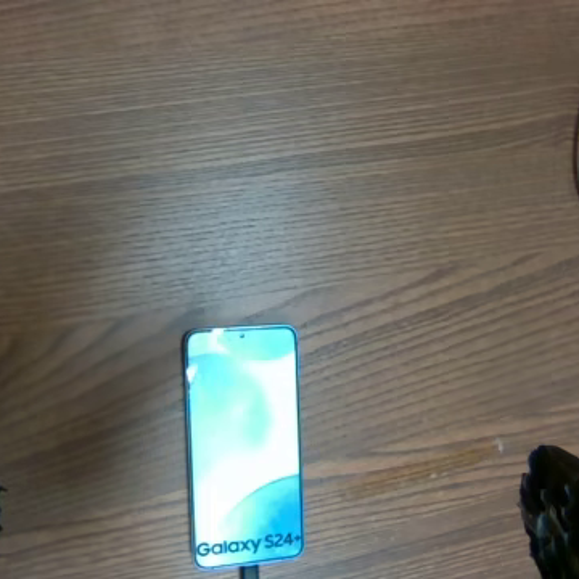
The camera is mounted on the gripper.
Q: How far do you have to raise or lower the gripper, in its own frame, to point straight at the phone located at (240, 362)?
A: down by 121 mm
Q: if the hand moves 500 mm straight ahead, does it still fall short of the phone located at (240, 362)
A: no
